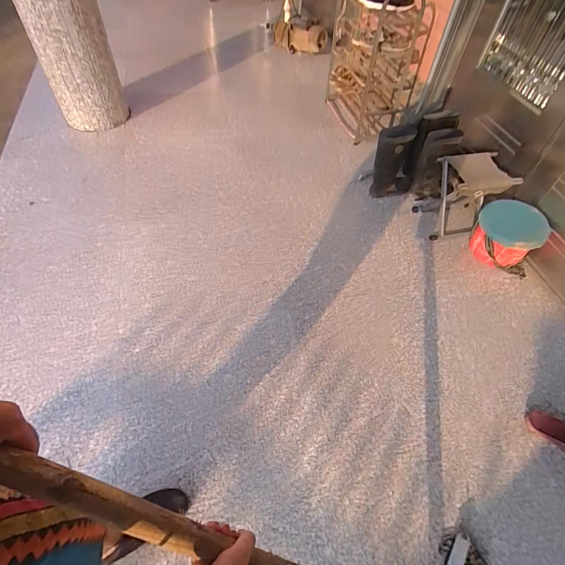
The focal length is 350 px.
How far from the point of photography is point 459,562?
859 millimetres

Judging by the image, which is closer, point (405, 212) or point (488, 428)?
point (488, 428)

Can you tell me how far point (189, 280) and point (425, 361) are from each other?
93.1cm

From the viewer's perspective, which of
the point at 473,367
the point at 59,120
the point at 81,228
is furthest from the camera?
the point at 59,120

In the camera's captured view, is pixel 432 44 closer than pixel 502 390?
No

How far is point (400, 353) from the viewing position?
48.89 inches

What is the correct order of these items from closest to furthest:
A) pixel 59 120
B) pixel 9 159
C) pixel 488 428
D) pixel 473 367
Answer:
pixel 488 428 → pixel 473 367 → pixel 9 159 → pixel 59 120

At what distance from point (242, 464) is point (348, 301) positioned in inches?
27.40

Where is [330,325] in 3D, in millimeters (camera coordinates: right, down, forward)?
(178, 159, 1299)

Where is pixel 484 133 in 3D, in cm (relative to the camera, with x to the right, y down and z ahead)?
(95.6, -70.6, 165.4)

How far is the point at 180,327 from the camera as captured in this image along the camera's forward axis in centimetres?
125.4

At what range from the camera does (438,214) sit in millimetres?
1698

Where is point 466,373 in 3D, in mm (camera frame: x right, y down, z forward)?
(632, 314, 1203)

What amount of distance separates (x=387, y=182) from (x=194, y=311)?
3.682 ft

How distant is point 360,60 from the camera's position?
246.3 cm

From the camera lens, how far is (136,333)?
1.240m

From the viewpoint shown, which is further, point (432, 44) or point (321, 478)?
point (432, 44)

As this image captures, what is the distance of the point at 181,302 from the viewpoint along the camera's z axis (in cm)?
132.8

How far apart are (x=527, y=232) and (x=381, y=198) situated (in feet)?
2.131

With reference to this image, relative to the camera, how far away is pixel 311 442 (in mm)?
1035

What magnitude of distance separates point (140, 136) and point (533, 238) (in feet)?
6.741

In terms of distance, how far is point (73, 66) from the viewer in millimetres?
1947

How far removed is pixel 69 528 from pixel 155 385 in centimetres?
59.8
